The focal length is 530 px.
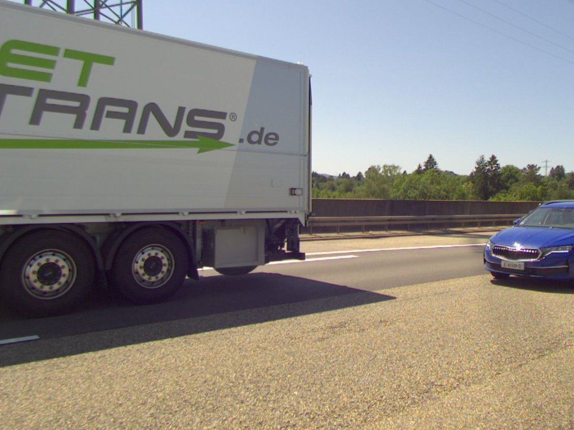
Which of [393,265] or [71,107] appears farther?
[393,265]

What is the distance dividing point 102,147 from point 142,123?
62 centimetres

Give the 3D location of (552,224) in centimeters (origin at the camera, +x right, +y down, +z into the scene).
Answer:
(496, 19, 944)

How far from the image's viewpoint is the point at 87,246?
337 inches

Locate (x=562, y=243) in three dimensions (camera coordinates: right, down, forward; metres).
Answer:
(4.63, 0.46, 8.44)

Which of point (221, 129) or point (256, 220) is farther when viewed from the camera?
point (256, 220)

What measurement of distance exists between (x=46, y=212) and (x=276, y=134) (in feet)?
11.6

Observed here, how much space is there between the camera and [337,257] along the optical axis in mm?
13017

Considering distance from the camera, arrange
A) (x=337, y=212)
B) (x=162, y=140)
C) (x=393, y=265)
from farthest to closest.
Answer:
(x=337, y=212)
(x=393, y=265)
(x=162, y=140)

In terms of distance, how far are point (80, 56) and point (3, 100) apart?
40.6 inches

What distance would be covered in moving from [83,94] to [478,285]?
6.69 meters

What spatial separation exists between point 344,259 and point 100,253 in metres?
6.63

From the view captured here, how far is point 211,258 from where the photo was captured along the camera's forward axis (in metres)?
8.34

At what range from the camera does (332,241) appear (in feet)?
58.4

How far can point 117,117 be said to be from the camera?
7.10 m

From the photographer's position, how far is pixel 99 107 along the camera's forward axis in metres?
6.95

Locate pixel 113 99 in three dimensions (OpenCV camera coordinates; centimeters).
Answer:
(-223, -145, 706)

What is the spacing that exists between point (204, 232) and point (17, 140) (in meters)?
2.95

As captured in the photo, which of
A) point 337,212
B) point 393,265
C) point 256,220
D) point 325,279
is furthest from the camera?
point 337,212

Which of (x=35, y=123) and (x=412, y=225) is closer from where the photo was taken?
(x=35, y=123)

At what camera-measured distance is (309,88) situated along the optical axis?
29.5 ft

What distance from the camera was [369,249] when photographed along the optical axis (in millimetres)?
15713

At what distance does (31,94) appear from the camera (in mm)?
6507
